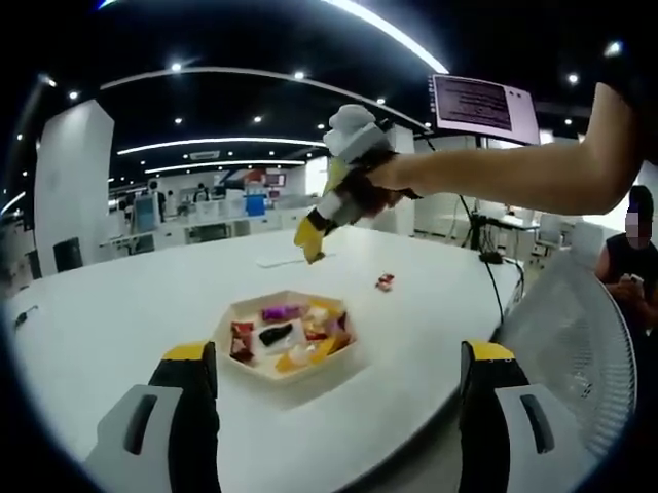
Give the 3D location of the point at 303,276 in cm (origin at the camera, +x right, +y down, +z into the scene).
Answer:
(-8.8, 7.1, 55.7)

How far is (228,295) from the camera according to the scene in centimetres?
43.5

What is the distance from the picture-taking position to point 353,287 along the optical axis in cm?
49.2

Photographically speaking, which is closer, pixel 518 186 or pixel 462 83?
pixel 518 186

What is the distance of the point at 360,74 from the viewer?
7.639 feet

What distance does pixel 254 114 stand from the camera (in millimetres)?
3378

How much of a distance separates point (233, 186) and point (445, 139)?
5.470m

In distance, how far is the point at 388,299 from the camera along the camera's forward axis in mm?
426

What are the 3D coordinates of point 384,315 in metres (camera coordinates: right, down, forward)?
(0.081, 0.116, 0.363)

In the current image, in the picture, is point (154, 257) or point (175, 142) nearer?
point (154, 257)

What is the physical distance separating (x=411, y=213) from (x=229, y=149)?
4905mm

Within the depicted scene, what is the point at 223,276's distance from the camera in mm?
548

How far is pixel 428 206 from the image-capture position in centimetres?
462.5

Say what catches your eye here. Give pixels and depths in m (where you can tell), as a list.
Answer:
- white hexagonal container [228,320]: 0.297 m
- person [629,262]
- monitor [483,103]: 0.674 m
- loose red snack [385,278]: 0.497 m
- cable [495,286]
- white fan [571,344]

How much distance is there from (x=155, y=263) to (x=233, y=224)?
98.75 inches

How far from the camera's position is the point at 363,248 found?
2.760 feet

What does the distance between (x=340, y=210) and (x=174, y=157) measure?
668.5cm

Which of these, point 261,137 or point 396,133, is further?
point 261,137
